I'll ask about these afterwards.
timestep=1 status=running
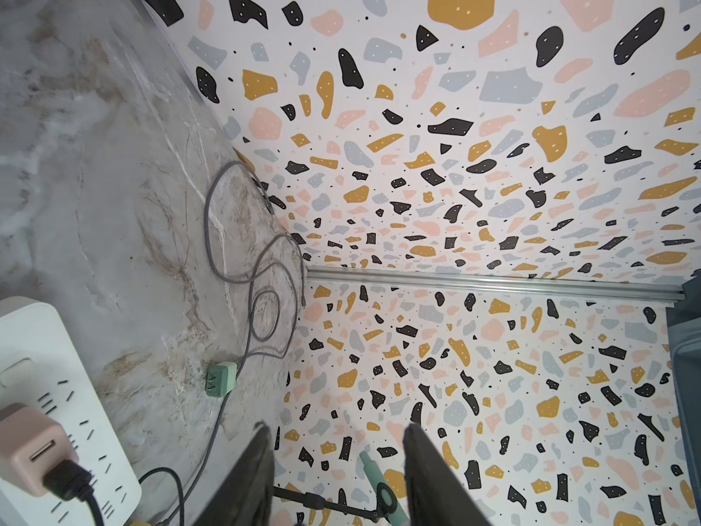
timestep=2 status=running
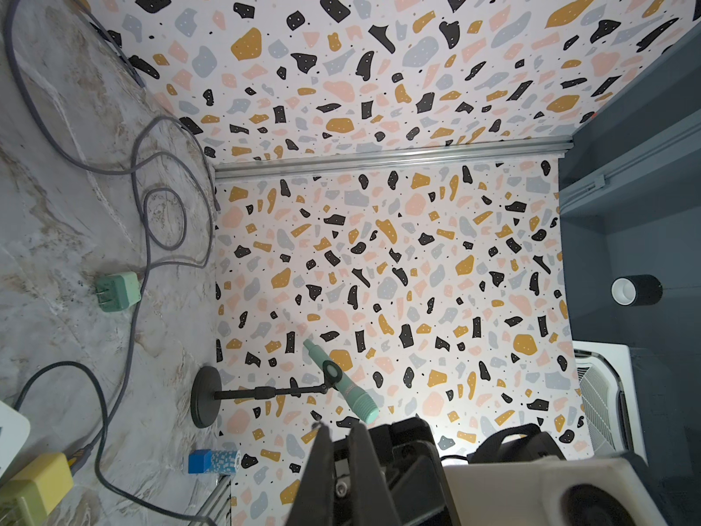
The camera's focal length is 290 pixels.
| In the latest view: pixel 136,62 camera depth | 0.467 m |
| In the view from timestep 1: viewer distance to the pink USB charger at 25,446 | 0.161 m |
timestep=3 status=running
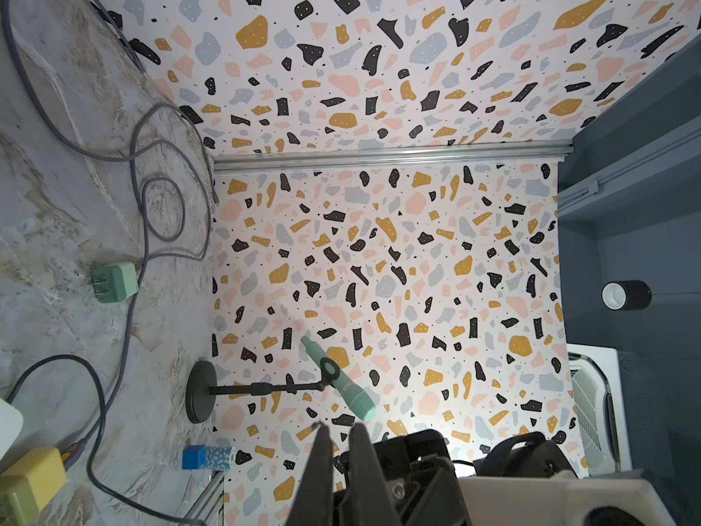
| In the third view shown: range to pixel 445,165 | 0.837 m |
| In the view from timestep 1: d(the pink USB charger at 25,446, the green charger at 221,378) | 0.273 m |
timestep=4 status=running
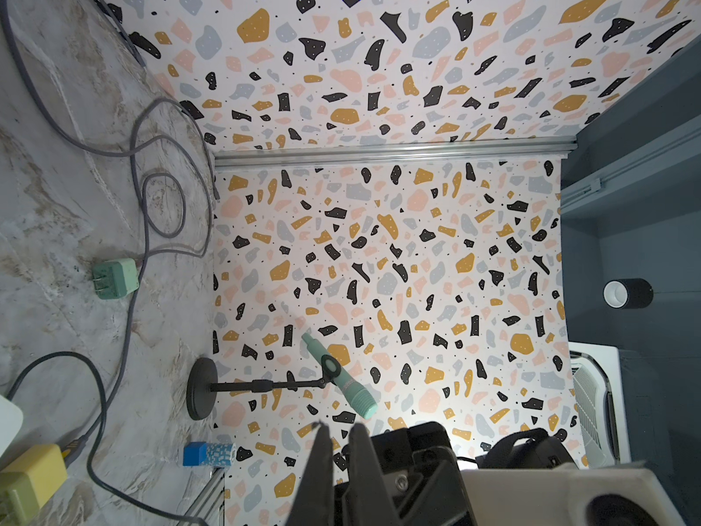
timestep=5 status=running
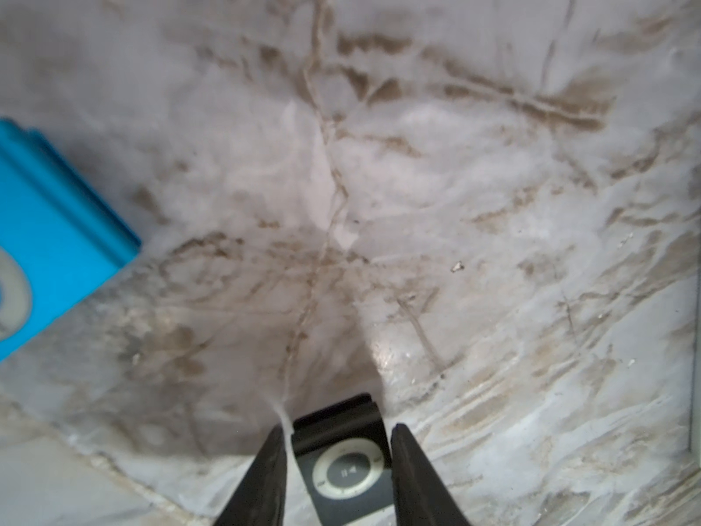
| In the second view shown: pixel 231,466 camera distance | 0.578 m |
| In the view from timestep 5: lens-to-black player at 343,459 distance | 0.087 m |
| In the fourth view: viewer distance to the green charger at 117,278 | 0.343 m |
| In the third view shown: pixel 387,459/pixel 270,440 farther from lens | pixel 270,440 |
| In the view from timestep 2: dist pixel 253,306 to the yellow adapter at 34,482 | 0.530 m |
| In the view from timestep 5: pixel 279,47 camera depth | 0.062 m |
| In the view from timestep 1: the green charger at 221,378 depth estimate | 0.427 m |
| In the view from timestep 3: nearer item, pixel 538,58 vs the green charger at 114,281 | the green charger at 114,281 |
